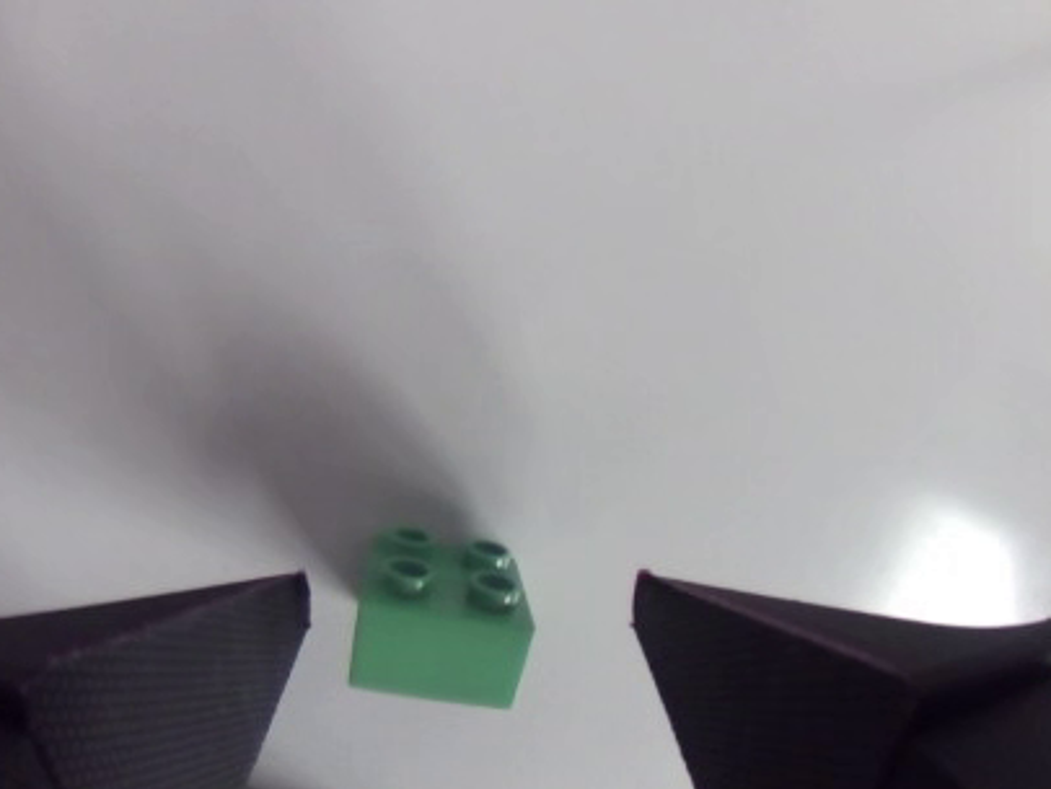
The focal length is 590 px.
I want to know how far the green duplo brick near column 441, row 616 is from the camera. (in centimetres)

9.8 cm

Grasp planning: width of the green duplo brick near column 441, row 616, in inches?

1.2 in

